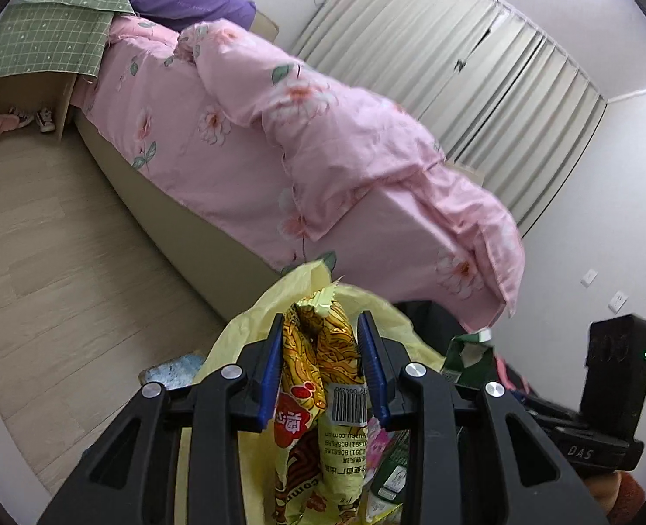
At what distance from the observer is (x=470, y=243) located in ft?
1.457

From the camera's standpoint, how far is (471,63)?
1533mm

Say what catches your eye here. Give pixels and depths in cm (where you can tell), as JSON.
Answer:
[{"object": "yellow snack wrapper", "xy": [325, 398]}, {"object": "pale yellow trash bag", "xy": [255, 323], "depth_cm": 13.0}, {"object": "pink floral duvet", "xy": [325, 136], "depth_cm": 37.7}]

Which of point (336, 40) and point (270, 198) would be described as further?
point (336, 40)

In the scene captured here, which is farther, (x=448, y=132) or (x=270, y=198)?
(x=448, y=132)

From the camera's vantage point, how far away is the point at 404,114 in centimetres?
53.4

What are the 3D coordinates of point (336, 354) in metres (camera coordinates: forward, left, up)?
(0.109, -0.006, -0.039)

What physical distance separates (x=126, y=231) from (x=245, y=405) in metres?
0.923

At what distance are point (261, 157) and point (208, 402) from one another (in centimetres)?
51.4

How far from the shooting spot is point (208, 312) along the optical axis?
0.734 meters

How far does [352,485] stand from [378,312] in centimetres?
15.6

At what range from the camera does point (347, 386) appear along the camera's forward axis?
0.107m

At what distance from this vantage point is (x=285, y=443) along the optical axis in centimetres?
8.3

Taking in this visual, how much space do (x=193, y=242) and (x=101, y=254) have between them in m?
0.326

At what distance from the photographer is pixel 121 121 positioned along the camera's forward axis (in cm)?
62.3

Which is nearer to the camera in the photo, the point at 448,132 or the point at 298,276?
the point at 298,276

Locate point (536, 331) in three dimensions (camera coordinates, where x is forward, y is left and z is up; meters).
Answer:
(1.106, -1.184, -0.391)

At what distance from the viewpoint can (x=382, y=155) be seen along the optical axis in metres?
0.438
